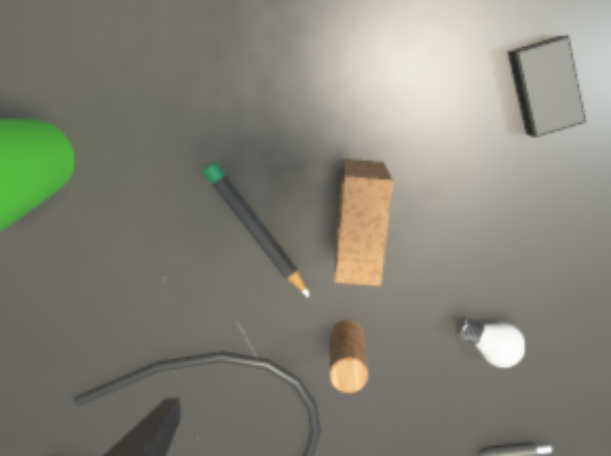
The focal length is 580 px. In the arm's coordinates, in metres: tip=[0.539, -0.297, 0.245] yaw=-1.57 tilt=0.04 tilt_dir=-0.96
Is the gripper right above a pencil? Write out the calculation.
Pencil: pixel (254, 224)
Where the gripper would land: (358, 186)
Gap right in the image ~ -0.062 m
Gap up in the image ~ -0.036 m
Image right, in the arm's axes = (cos(yaw), sin(yaw)) = (cos(-1.57), sin(-1.57)) = (0.001, -1.000)
Image up, in the arm's axes = (-sin(yaw), cos(yaw)) = (1.000, 0.001)
Move = gap right * image right + gap up * image up = -0.062 * (0.001, -1.000) + (-0.036) * (1.000, 0.001) = (-0.036, 0.062) m
New position = tip + move = (0.539, -0.297) + (-0.036, 0.062) = (0.503, -0.235) m
Distance to move = sqrt((-0.036)**2 + 0.062**2) = 0.072 m
Lined up (within 0.02 m)? 0.072 >= 0.02, so no
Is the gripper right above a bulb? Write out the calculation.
Bulb: pixel (493, 340)
Where the gripper would land: (358, 186)
Gap right in the image ~ 0.090 m
Gap up in the image ~ -0.107 m
Image right, in the arm's axes = (cos(yaw), sin(yaw)) = (cos(-1.57), sin(-1.57)) = (0.001, -1.000)
Image up, in the arm's axes = (-sin(yaw), cos(yaw)) = (1.000, 0.001)
Move = gap right * image right + gap up * image up = 0.090 * (0.001, -1.000) + (-0.107) * (1.000, 0.001) = (-0.107, -0.090) m
New position = tip + move = (0.539, -0.297) + (-0.107, -0.090) = (0.432, -0.387) m
Distance to move = sqrt((-0.107)**2 + (-0.090)**2) = 0.140 m
Lined up (within 0.02 m)? 0.140 >= 0.02, so no
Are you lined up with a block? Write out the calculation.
Block: pixel (546, 85)
Where the gripper would land: (358, 186)
Gap right in the image ~ 0.111 m
Gap up in the image ~ 0.052 m
Image right, in the arm's axes = (cos(yaw), sin(yaw)) = (cos(-1.57), sin(-1.57)) = (0.001, -1.000)
Image up, in the arm's axes = (-sin(yaw), cos(yaw)) = (1.000, 0.001)
Move = gap right * image right + gap up * image up = 0.111 * (0.001, -1.000) + 0.052 * (1.000, 0.001) = (0.052, -0.111) m
New position = tip + move = (0.539, -0.297) + (0.052, -0.111) = (0.591, -0.408) m
Distance to move = sqrt(0.052**2 + (-0.111)**2) = 0.123 m
Lined up (within 0.02 m)? 0.123 >= 0.02, so no
